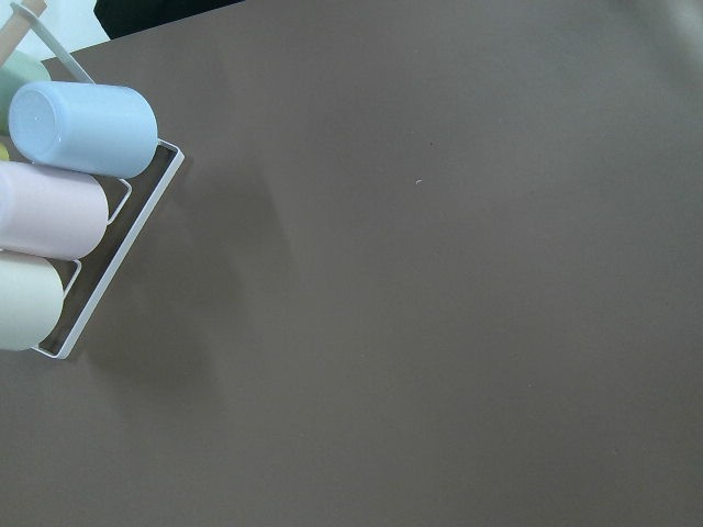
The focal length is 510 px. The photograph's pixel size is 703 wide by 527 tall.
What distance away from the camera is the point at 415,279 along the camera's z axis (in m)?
0.48

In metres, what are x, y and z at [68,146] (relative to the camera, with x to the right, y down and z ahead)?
(-0.205, -0.087, 0.369)

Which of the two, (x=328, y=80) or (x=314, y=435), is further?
(x=328, y=80)

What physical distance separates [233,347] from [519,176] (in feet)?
1.05

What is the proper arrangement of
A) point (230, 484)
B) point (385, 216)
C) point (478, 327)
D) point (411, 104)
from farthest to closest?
point (411, 104), point (385, 216), point (478, 327), point (230, 484)

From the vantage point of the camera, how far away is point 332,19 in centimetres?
56.2

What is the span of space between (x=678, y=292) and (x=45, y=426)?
1.912ft

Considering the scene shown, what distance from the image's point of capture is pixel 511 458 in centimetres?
43.3

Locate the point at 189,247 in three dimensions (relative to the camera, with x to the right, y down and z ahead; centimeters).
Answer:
(-15.6, -1.8, 49.1)

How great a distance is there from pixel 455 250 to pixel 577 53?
0.26 metres

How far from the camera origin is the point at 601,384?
1.472ft

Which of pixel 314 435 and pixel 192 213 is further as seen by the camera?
pixel 192 213

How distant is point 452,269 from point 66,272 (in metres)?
0.36

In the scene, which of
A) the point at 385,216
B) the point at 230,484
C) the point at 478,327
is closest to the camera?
the point at 230,484

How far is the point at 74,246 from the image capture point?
39.7 centimetres

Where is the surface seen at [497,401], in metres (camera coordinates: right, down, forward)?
(0.127, 0.118, 0.447)

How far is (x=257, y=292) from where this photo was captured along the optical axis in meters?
0.48

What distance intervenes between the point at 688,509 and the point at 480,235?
287 mm

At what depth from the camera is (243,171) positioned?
513 millimetres

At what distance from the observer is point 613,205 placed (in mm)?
495

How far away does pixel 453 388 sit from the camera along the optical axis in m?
0.45

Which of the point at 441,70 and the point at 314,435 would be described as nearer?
the point at 314,435

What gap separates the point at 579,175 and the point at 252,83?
1.141ft
